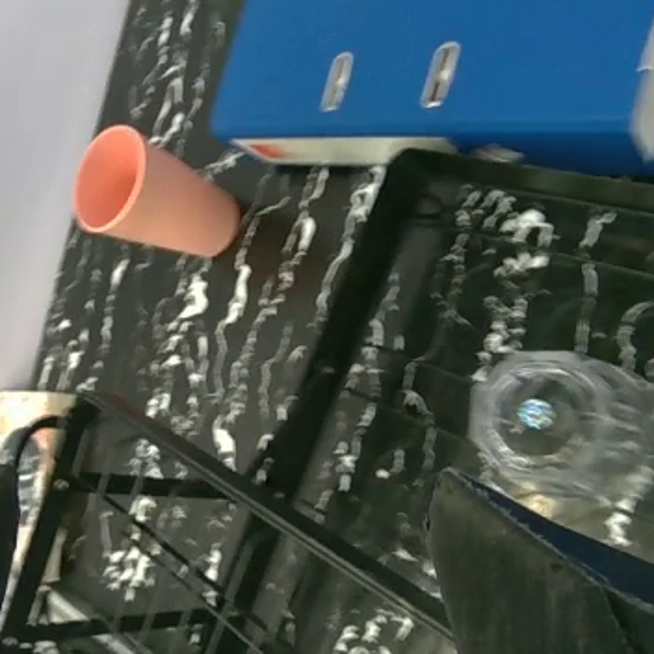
Would denying that the blue binder is to the right of the salmon-pink cup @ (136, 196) be a mistake?
=> yes
Which is horizontally closer to the image's left edge, the salmon-pink cup or the blue binder?
=> the salmon-pink cup
